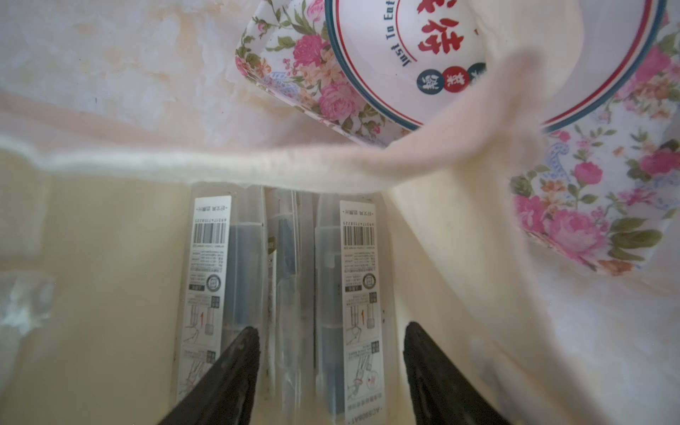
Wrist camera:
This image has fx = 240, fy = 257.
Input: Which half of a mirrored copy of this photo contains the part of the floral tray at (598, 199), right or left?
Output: left
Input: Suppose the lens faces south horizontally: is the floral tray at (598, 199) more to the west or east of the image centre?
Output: west
